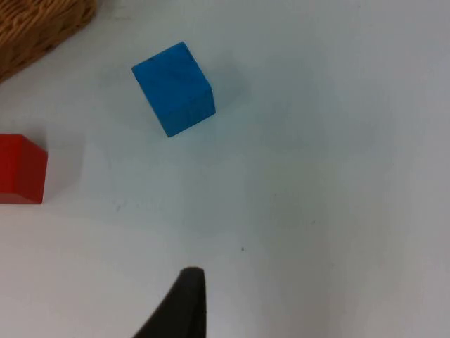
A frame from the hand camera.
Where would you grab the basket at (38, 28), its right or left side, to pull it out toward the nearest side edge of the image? left
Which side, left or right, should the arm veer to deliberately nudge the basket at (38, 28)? left
